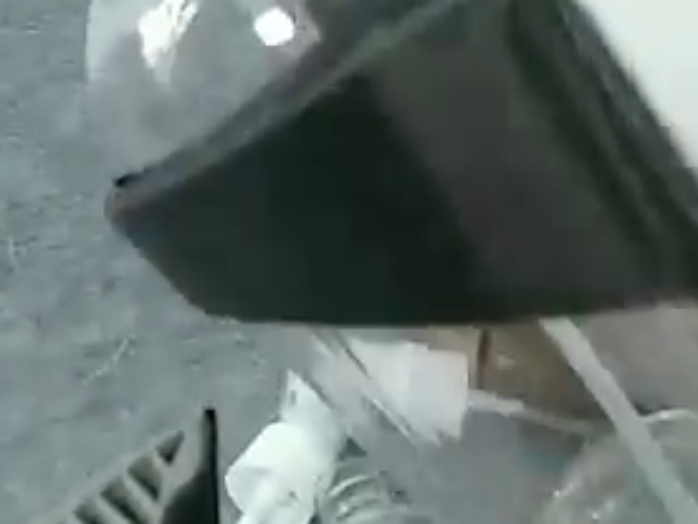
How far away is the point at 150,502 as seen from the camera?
10.8 centimetres

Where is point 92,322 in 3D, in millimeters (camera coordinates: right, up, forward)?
(-67, -16, 299)

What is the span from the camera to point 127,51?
0.398 feet

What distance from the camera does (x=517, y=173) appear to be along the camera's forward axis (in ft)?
0.276

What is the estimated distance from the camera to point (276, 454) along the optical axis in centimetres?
25.6

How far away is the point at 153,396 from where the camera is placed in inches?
11.12

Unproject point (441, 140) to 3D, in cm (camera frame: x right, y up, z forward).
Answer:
(0.7, 0.9, 8.5)

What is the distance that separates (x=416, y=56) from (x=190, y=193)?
0.029 m

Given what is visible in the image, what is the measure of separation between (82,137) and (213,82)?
0.811 feet

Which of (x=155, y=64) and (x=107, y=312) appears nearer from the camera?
(x=155, y=64)

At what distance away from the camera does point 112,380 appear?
0.286 meters

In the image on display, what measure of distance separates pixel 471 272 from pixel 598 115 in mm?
17

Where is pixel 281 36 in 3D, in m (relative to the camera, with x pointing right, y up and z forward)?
(-0.007, 0.022, 0.113)

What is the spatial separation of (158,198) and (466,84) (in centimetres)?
3.6

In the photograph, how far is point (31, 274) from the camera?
0.312 metres

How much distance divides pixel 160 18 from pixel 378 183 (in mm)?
41

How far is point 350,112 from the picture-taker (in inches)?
3.39

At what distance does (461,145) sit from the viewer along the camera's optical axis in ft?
0.277
